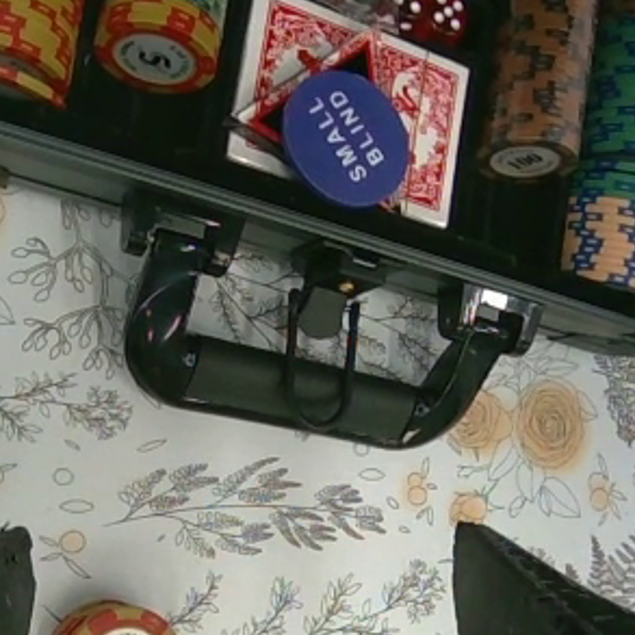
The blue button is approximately 0.05 metres in width.
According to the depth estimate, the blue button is 0.29 metres from the camera.
